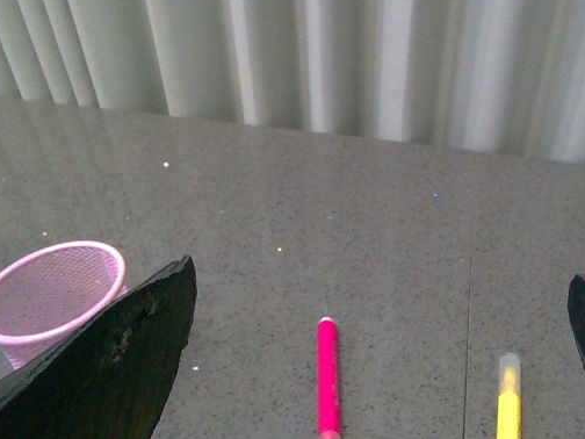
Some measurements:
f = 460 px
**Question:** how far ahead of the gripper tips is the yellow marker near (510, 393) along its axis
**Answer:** 13.4 centimeters

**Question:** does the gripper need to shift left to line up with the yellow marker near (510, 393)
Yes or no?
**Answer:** no

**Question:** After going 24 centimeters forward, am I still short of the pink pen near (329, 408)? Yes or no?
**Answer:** no

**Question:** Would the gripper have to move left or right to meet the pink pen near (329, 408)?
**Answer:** left

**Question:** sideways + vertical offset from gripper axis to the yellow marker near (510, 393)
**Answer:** 11.0 centimeters to the right / 23.0 centimeters down

